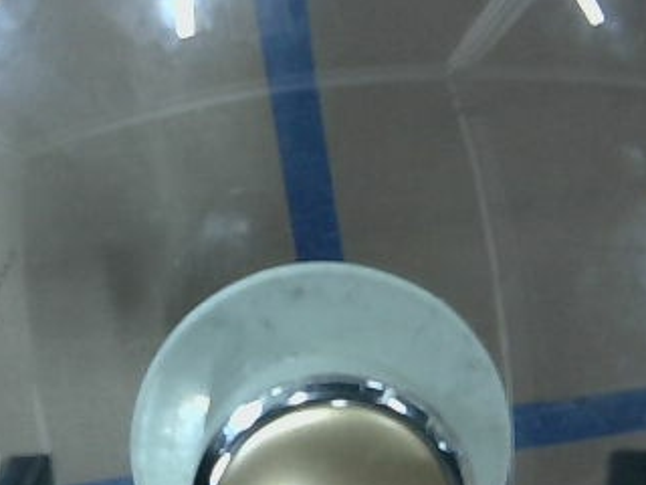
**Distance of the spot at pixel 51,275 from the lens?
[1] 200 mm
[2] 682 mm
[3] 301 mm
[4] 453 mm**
[1] 200 mm

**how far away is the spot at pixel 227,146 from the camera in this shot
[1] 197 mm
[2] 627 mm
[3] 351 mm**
[1] 197 mm

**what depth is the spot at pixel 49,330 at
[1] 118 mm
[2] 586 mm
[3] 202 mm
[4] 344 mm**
[3] 202 mm

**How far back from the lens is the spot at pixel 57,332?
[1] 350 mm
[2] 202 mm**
[2] 202 mm

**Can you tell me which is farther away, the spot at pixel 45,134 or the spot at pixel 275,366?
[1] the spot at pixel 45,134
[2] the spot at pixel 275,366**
[1] the spot at pixel 45,134

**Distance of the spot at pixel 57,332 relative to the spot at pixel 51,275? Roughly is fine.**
13 mm

